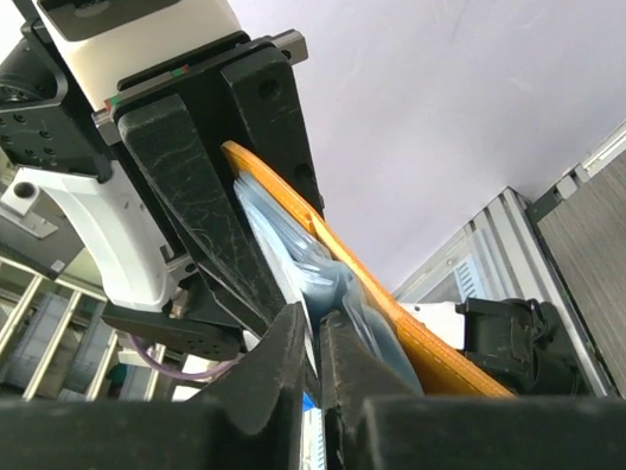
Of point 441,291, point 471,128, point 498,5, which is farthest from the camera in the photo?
point 441,291

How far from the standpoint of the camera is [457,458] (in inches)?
1.21

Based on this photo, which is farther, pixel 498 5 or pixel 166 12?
pixel 498 5

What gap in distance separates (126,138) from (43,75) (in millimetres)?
138

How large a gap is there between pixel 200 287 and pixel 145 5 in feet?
1.069

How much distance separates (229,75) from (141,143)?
0.035 meters

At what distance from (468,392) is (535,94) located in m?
0.628

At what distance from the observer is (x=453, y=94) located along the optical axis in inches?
25.41

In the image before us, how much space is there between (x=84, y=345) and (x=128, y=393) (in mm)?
514

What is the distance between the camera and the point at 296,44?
18.8 centimetres

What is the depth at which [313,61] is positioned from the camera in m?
0.621

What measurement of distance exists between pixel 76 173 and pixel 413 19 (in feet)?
1.419

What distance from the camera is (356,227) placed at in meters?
0.793

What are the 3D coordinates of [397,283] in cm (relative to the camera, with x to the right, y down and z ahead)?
(14.5, 8.2, 87.1)

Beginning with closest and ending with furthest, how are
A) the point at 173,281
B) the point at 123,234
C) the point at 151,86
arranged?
the point at 151,86 < the point at 123,234 < the point at 173,281

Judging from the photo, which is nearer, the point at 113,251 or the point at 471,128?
the point at 113,251

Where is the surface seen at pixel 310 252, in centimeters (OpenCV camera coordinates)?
(-0.1, 0.5, 14.2)

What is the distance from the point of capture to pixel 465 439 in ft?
0.103

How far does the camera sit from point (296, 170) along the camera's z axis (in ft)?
0.611

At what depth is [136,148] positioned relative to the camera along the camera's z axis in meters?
0.163

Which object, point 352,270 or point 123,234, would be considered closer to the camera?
point 352,270

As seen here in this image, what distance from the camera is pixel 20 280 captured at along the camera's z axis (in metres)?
4.006

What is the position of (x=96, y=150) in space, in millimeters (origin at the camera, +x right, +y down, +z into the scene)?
(-117, -46, 280)
